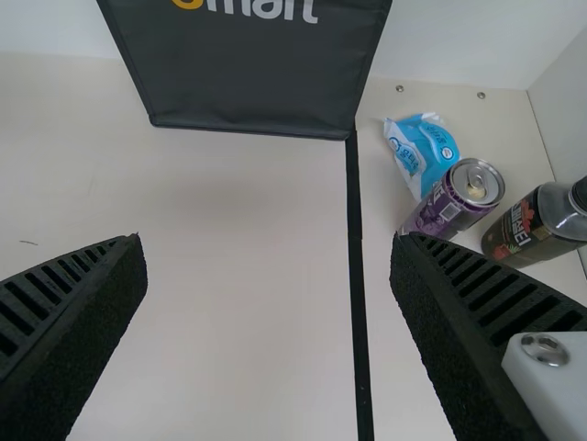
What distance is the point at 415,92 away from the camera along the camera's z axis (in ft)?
1.93

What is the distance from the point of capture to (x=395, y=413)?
0.39m

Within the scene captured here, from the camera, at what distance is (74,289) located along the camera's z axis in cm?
8.3

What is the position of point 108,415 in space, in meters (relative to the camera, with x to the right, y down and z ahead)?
(-0.192, 0.203, 0.369)

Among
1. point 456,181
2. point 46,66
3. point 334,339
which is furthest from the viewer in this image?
point 46,66

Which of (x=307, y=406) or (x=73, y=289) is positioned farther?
(x=307, y=406)

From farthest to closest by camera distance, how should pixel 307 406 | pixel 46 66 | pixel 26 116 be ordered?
pixel 46 66 > pixel 26 116 > pixel 307 406

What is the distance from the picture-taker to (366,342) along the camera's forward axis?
419 mm

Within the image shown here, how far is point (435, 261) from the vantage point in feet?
0.31

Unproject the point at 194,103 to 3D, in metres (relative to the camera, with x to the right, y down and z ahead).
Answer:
(-0.133, -0.156, 0.480)

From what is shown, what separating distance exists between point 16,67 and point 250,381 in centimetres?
58.4

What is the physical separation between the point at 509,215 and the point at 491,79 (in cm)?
29.5

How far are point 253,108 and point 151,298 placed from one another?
275mm

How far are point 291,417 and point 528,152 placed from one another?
51.4 centimetres

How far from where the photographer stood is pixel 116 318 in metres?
0.09

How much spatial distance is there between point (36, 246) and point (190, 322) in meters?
0.22

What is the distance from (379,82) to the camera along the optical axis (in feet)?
1.94

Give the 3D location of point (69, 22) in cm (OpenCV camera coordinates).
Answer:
(-32.7, -28.7, 51.8)

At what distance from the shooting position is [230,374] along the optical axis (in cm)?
39.4

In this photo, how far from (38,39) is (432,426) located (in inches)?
29.70

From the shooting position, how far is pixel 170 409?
1.234 ft

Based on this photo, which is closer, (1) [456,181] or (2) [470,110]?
(1) [456,181]

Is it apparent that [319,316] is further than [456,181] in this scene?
Yes
